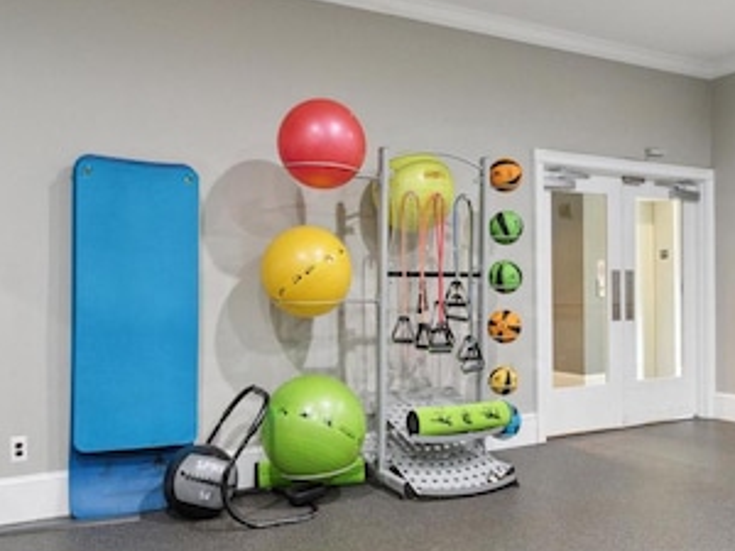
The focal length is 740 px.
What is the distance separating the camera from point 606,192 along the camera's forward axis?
5884mm

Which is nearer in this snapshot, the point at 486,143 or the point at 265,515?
the point at 265,515

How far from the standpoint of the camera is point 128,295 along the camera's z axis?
3953mm

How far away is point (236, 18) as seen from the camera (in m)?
4.44

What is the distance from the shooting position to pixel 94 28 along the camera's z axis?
4074 millimetres

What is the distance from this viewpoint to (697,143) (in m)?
6.35

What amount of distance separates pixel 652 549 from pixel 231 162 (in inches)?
119

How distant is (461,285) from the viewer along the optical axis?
5.00 metres

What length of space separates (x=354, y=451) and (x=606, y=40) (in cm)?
388

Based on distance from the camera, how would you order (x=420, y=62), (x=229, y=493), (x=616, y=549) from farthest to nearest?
(x=420, y=62) → (x=229, y=493) → (x=616, y=549)

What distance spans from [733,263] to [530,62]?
255 centimetres

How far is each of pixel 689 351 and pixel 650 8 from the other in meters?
2.96

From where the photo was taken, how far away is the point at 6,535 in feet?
12.0

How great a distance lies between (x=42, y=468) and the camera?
3.92m

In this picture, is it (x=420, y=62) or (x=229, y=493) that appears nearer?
(x=229, y=493)

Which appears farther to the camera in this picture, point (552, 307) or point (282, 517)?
point (552, 307)

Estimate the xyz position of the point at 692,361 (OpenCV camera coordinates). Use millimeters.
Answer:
(2862, 749, 6327)

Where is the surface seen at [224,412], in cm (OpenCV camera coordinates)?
(-80, 78, 427)

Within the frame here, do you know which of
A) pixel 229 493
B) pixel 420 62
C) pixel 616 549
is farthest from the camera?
pixel 420 62

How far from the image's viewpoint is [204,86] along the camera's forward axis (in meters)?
4.33

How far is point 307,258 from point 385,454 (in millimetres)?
1335

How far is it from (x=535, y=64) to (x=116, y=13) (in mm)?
3019

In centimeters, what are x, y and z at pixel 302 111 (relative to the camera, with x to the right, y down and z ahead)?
(-34, -88, 393)
